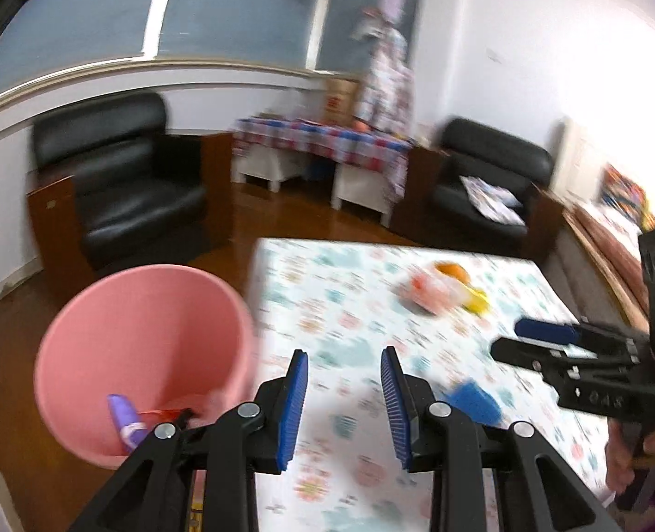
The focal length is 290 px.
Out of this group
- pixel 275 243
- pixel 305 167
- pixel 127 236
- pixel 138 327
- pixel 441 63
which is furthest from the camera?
pixel 305 167

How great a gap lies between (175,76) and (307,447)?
1.868 m

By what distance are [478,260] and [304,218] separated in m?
1.330

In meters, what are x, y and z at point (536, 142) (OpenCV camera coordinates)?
(1.447, -0.910, 1.467)

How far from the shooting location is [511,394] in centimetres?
23.1

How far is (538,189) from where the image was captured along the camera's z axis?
43.98 inches

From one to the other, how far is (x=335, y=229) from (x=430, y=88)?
4.119ft

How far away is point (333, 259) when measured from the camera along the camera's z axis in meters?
0.395

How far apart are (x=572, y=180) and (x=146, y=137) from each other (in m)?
2.554

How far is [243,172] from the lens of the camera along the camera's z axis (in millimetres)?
2106

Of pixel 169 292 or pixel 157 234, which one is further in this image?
pixel 157 234

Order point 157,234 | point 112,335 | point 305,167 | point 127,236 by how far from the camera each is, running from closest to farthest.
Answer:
point 112,335 → point 127,236 → point 157,234 → point 305,167

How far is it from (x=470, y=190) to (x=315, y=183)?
1.269m

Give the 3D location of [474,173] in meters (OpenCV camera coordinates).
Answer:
(0.919, -0.604, 1.566)

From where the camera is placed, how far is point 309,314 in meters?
0.307

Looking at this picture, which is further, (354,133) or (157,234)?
(354,133)

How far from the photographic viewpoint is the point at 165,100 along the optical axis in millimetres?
1183

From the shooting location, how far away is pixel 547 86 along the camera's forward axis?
123.6 centimetres

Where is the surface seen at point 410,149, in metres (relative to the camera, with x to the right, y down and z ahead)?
(0.425, -0.612, 1.357)

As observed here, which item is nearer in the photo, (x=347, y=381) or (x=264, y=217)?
(x=347, y=381)

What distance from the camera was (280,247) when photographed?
15.48 inches

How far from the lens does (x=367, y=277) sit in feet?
1.243

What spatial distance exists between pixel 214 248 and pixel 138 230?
455 mm
